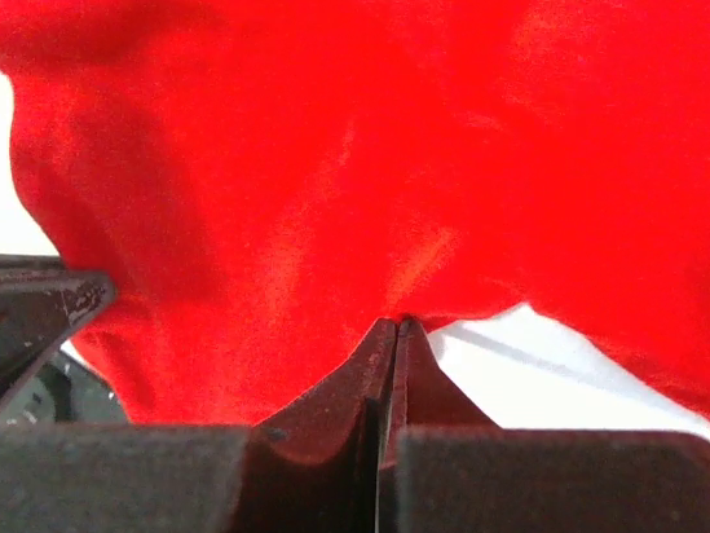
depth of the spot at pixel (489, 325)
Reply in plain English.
Roughly 0.145 metres.

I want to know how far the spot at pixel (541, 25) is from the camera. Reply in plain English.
Approximately 0.106 metres.

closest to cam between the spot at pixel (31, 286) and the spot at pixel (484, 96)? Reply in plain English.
Looks like the spot at pixel (484, 96).

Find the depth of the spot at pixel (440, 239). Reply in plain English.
Looks like 0.137 metres.

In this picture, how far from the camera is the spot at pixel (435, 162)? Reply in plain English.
Somewhere near 0.132 metres.

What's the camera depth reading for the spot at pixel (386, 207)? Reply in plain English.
Approximately 0.142 metres.

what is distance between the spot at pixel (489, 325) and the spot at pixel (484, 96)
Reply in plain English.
~0.059 metres

